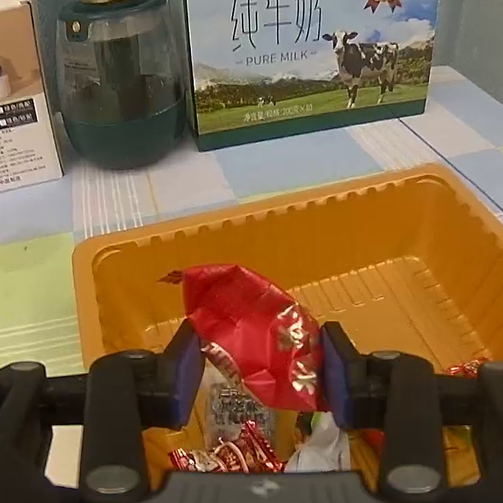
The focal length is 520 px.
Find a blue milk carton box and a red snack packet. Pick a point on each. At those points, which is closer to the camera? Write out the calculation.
Blue milk carton box: pixel (303, 34), depth: about 49.0 cm
Red snack packet: pixel (257, 332), depth: about 14.6 cm
Comparison: 14.6 < 49.0
Answer: red snack packet
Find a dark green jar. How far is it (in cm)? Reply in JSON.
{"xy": [119, 62], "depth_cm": 43.0}
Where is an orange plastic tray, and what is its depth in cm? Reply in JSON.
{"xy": [402, 258], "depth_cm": 39.0}
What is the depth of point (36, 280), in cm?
37.9
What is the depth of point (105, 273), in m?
0.309
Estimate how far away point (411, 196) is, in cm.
36.9
